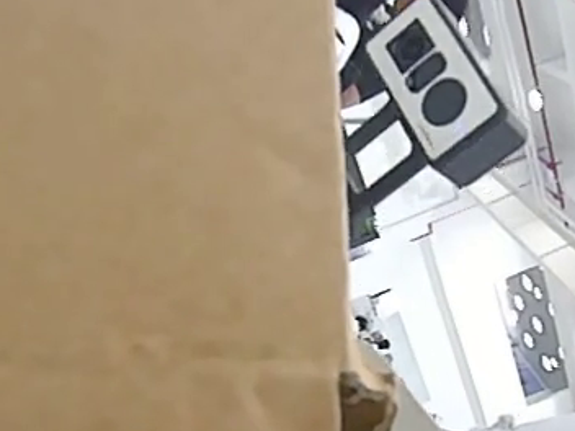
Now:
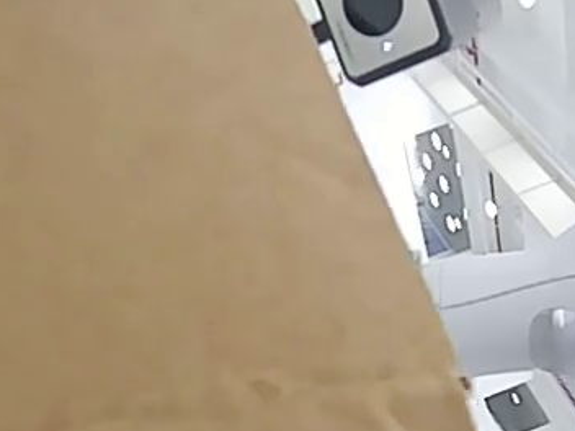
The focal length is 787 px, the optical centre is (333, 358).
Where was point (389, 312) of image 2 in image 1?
moved
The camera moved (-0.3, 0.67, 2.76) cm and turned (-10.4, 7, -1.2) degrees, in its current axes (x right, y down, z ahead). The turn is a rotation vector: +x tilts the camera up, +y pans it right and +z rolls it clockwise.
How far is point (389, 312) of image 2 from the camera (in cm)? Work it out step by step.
In image 1: it moved, so can't triangulate
Depth by eye ≈ 7.2 cm
